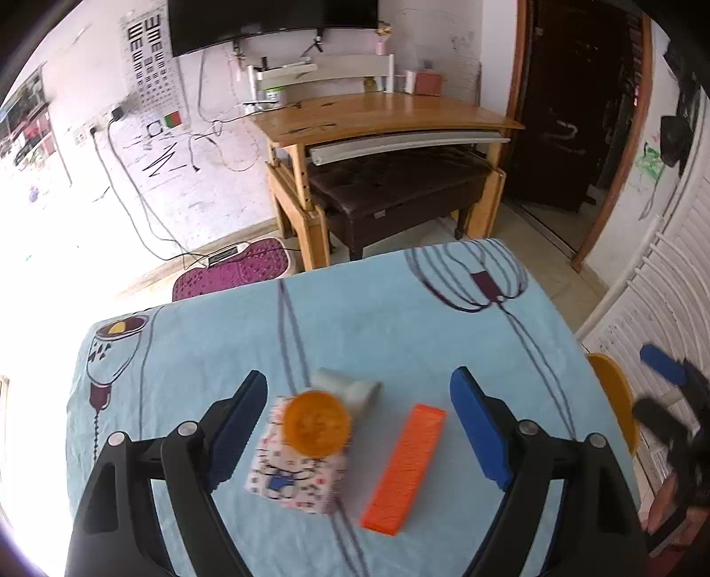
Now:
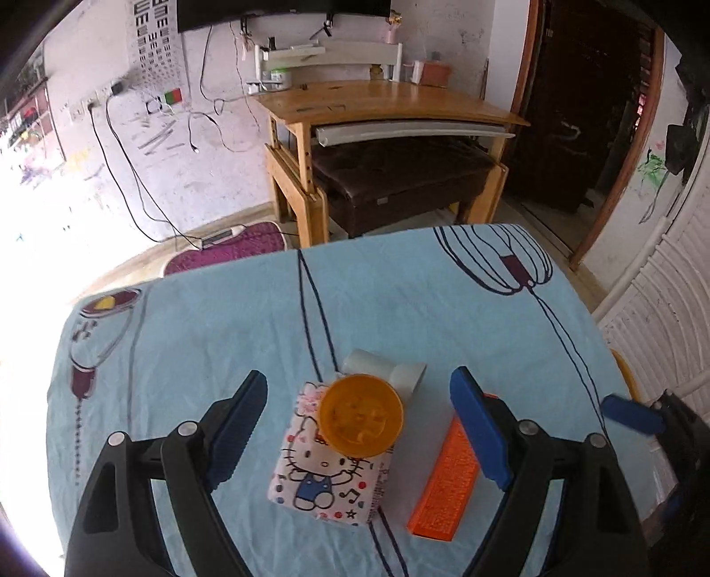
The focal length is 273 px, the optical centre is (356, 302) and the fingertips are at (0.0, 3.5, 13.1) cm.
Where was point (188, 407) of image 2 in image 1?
[188, 415]
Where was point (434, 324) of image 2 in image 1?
[397, 343]
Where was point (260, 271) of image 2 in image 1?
[246, 300]
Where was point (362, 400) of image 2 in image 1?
[321, 412]
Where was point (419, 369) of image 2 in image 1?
[370, 386]
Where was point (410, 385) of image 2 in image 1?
[361, 400]
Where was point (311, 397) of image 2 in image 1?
[282, 408]
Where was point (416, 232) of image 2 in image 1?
[388, 256]
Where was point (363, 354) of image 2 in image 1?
[326, 373]
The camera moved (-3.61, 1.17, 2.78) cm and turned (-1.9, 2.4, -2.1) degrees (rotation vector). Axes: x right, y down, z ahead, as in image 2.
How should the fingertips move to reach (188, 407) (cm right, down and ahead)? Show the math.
Match in image 1: (188, 415)
Lens distortion: too large to triangulate
Depth ≈ 15.4 cm
Right of the camera ≈ -11.7 cm
Down from the camera ≈ 7.3 cm
From the fingertips = (right, down, depth) − fingertips = (-11.7, 7.3, 15.4) − (0.0, 3.5, 13.1) = (-11.7, 3.8, 2.3) cm
If I closed now, would that point be between the fingertips? no
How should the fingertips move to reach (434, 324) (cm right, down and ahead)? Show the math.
Match in image 1: (397, 343)
Lens distortion: small
With the camera's turn undone = (397, 343) rotated by (1.9, -2.4, 2.1) degrees = (384, 335)
Shift in x = 384 − 434 = -50 px
Pixels from centre = 384 − 356 = 28 px
Depth = (focal length × move right − pixels from centre × move ahead) ÷ shift = (273 × (-3.61) − 28 × 2.78) ÷ (-50) = (-985.53 − 77.84) ÷ (-50) = -1063.37 ÷ (-50) = 21.3 cm
Right of the camera ≈ 6.2 cm
Down from the camera ≈ 1.8 cm
From the fingertips = (right, down, depth) − fingertips = (6.2, 1.8, 21.3) − (0.0, 3.5, 13.1) = (6.2, -1.7, 8.2) cm
If I closed now, would that point be between the fingertips? no
